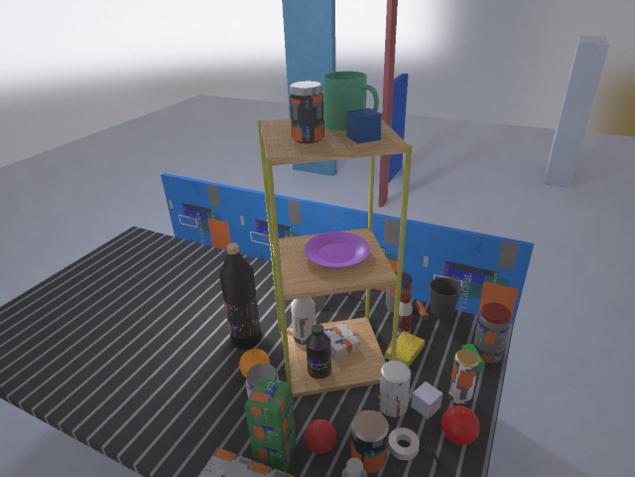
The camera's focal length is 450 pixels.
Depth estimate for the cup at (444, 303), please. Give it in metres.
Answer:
1.29
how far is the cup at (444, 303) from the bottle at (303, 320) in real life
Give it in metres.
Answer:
0.41
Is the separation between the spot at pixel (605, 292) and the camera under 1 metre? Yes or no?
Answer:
no
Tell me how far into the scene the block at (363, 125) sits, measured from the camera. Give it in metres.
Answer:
0.83
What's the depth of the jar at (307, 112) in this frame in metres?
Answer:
0.81
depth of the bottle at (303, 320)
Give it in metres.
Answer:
1.18
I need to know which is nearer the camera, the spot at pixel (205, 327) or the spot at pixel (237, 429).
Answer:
spot at pixel (237, 429)
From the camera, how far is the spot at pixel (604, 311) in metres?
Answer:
2.32
